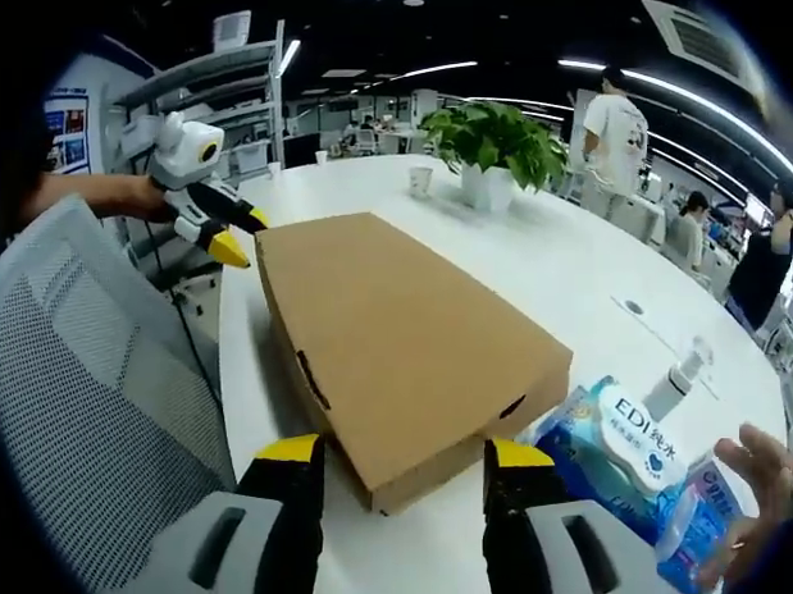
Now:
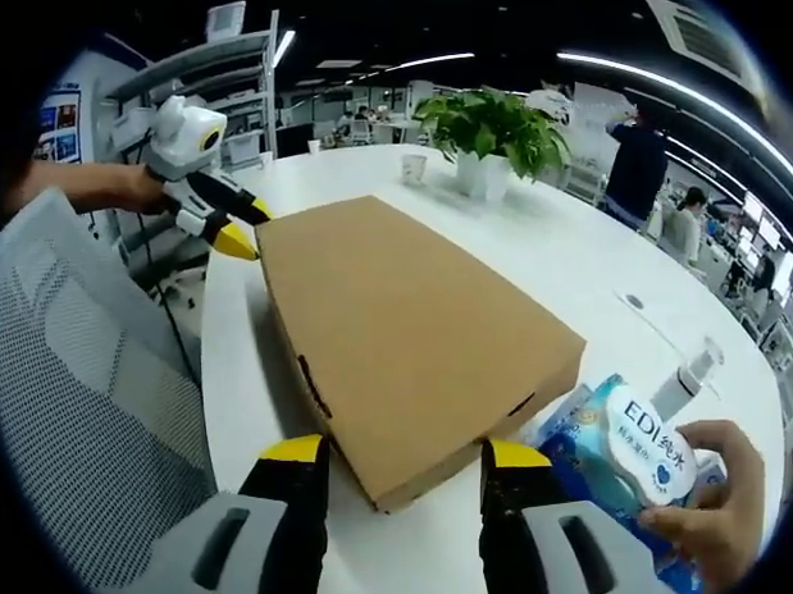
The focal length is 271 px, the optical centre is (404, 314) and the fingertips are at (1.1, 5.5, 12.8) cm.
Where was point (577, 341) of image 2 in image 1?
[564, 351]
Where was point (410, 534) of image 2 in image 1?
[409, 536]
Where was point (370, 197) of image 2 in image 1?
[368, 214]
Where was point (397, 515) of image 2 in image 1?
[395, 516]
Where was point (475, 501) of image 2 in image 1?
[479, 501]
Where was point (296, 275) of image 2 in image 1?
[297, 280]
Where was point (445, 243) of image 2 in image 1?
[437, 259]
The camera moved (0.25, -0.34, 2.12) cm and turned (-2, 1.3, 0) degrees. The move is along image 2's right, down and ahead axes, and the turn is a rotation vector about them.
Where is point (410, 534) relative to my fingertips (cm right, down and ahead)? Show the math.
Same point in image 1: (409, 536)
Lens distortion: too large to triangulate
Depth by eye ≈ 13.6 cm
Right of the camera ≈ 0.4 cm
Down from the camera ≈ 14.6 cm
Offset = (right, down, depth) − fingertips = (0.4, 14.6, 13.6) − (1.1, 5.5, 12.8) = (-0.7, 9.1, 0.8) cm
Between the fingers? no
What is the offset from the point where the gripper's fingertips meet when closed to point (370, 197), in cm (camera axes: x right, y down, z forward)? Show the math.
Same point in image 1: (368, 214)
Lens distortion: small
Without the rotation = (368, 214) rotated by (2, -1.3, 0) degrees = (361, 203)
Shift in x = 361 − 370 = -9 px, too small to triangulate
Depth by eye ≈ 29.6 cm
Right of the camera ≈ -4.0 cm
Down from the camera ≈ -13.8 cm
Offset = (right, down, depth) − fingertips = (-4.0, -13.8, 29.6) − (1.1, 5.5, 12.8) = (-5.1, -19.3, 16.8) cm
Between the fingers? no
